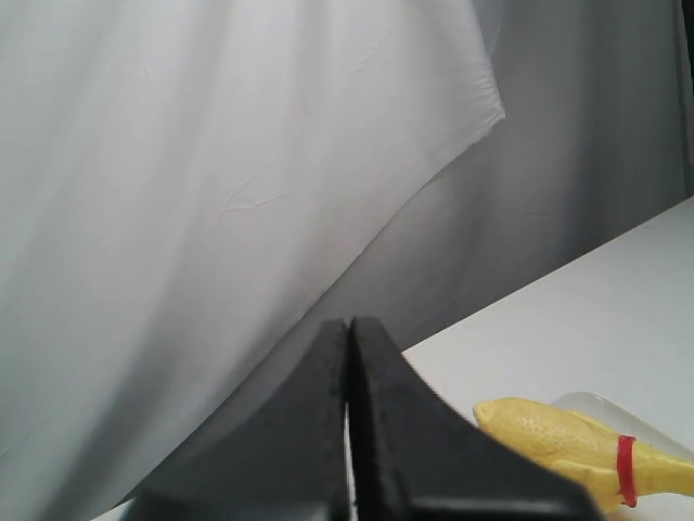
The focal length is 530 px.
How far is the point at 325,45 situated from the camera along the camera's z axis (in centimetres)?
79.4

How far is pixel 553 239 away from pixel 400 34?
48.2 centimetres

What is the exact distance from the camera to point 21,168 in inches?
28.14

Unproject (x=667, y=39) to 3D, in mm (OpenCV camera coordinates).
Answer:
(590, -361, 989)

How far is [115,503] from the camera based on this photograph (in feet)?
2.887

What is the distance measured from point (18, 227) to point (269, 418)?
78.6cm

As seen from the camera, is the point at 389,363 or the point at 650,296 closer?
the point at 389,363

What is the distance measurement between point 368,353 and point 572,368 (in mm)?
572

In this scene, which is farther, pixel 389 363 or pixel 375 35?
pixel 375 35

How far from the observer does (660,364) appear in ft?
1.846

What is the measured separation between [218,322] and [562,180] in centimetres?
65.9

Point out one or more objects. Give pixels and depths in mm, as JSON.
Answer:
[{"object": "plate", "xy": [607, 409], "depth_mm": 524}, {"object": "rubber chicken", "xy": [564, 434], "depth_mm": 401}]

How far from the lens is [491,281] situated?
101.9 cm

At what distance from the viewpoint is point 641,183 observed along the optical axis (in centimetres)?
105.8

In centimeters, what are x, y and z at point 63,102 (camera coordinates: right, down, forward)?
(-37.3, -17.7, 71.2)

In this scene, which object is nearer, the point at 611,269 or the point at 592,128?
the point at 611,269

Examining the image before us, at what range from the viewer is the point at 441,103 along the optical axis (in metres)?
0.863

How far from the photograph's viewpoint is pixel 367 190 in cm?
87.6
